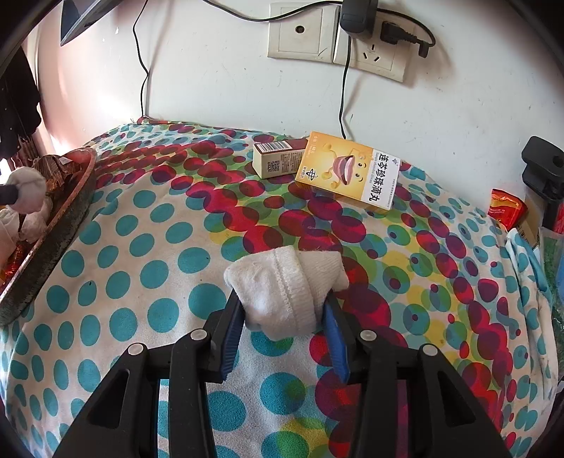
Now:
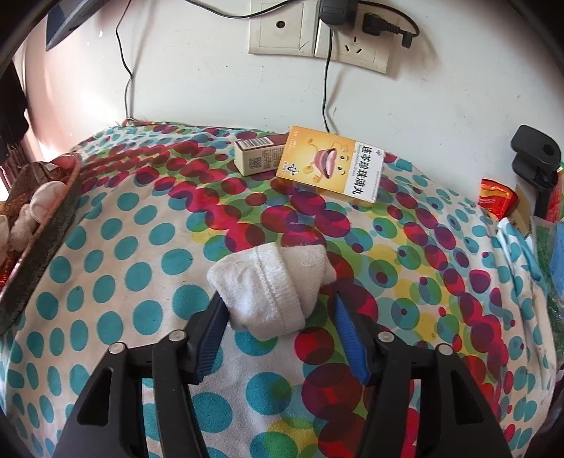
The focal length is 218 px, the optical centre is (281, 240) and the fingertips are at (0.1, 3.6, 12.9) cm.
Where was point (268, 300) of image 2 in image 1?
[284, 301]
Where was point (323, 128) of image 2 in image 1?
[340, 134]
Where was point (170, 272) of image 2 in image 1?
[187, 271]
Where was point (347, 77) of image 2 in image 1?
[364, 84]
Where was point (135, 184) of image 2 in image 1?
[152, 182]
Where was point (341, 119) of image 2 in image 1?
[357, 125]
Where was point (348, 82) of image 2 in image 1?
[366, 89]
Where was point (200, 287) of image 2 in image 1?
[217, 286]
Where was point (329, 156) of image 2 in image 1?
[347, 163]
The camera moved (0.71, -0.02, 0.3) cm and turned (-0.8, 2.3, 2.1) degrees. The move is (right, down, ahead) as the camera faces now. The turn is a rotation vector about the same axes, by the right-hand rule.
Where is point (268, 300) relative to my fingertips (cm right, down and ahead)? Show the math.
Match in image 1: (284, 301)
Lens distortion: small
With the camera's turn undone = (284, 301) rotated by (0.8, -2.3, -2.1) degrees = (277, 298)
Disparity in x = 277 - 268 = 9 px, too small to triangulate
Depth by eye: about 10.3 cm
Right of the camera = (x - centre x) * depth / focal length = (268 - 281) * 10.3 / 218 = -0.6 cm
Down from the camera = (y - centre y) * depth / focal length = (300 - 240) * 10.3 / 218 = 2.8 cm
Offset = (right, down, depth) - fingertips = (-0.6, 2.8, 10.3) - (0.1, 3.6, 12.9) = (-0.7, -0.8, -2.6) cm
Would the fingertips close on that exact spot? maybe
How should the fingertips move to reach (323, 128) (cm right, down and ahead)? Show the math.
Match in image 1: (340, 134)
Lens distortion: too large to triangulate
Depth by eye: about 26.9 cm
Right of the camera: about 5.8 cm
Down from the camera: about -15.6 cm
Offset = (right, down, depth) - fingertips = (5.8, -15.6, 26.9) - (0.1, 3.6, 12.9) = (5.7, -19.2, 14.0) cm
Would the fingertips close on that exact spot? no
